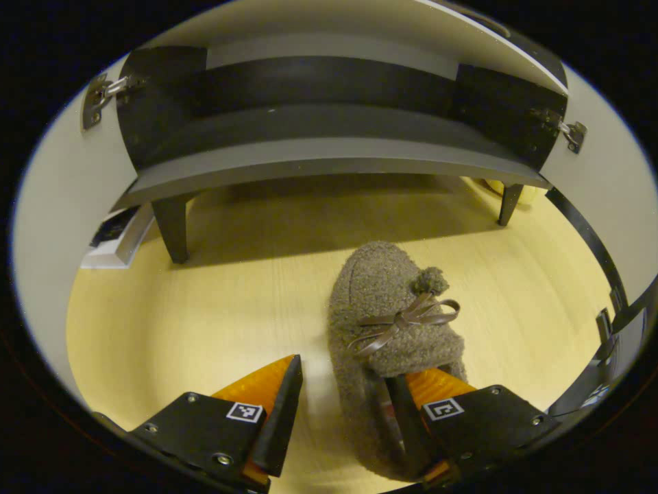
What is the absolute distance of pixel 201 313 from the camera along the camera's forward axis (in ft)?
0.520

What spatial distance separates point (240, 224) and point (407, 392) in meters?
0.227

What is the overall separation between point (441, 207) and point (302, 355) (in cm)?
25.7

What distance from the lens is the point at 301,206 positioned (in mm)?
248

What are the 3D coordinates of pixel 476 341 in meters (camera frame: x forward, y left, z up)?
(0.148, -0.133, -0.097)

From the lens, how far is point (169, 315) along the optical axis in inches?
5.99

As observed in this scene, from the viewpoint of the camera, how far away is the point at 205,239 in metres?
0.210

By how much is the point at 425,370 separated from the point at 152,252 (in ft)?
0.930

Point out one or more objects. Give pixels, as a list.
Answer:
- shoe cabinet (319, 154)
- fuzzy brown slipper (384, 309)

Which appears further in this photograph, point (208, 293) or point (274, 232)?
point (274, 232)

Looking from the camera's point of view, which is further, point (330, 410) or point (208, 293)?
point (208, 293)

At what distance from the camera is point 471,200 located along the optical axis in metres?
0.279

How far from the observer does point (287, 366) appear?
118mm

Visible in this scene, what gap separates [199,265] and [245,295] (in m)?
0.065

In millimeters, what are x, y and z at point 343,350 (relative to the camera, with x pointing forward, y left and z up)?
(114, -8, -68)

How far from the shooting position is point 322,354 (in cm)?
14.6

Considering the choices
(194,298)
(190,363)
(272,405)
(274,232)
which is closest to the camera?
(272,405)

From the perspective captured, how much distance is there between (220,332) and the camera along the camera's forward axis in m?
0.150
